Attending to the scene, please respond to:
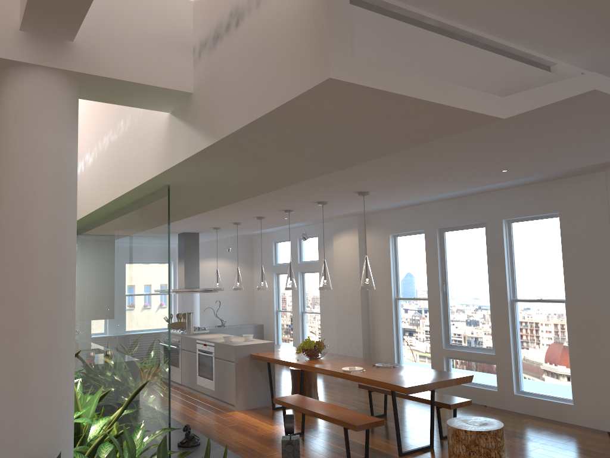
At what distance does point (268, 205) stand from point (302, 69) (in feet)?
14.3

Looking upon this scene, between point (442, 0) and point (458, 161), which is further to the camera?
point (458, 161)

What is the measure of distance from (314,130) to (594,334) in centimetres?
480

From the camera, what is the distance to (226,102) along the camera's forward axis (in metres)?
2.29

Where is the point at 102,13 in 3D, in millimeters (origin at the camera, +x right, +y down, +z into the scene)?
(-920, -977, 2396)

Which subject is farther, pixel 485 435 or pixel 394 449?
pixel 394 449

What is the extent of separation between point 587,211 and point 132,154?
4.77 m

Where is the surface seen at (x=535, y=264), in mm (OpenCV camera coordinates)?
(2770, 425, 6338)

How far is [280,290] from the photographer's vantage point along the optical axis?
11.2 m

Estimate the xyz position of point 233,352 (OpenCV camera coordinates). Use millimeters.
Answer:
(-938, 1608, 6905)

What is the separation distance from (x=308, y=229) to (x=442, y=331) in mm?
3664

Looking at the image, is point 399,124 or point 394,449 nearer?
point 399,124

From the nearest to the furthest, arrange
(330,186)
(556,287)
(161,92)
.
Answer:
1. (161,92)
2. (330,186)
3. (556,287)

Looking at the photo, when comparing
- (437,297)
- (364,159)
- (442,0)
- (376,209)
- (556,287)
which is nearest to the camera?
(442,0)

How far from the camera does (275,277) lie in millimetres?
11272

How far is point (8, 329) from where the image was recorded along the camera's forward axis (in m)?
2.12

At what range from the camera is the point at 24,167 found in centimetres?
219

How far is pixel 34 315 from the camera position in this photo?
7.04 ft

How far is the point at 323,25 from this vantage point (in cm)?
169

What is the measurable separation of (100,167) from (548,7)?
336cm

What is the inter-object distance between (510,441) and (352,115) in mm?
4505

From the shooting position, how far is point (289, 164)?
2.87 metres

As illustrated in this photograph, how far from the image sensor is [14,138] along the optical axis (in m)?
2.20
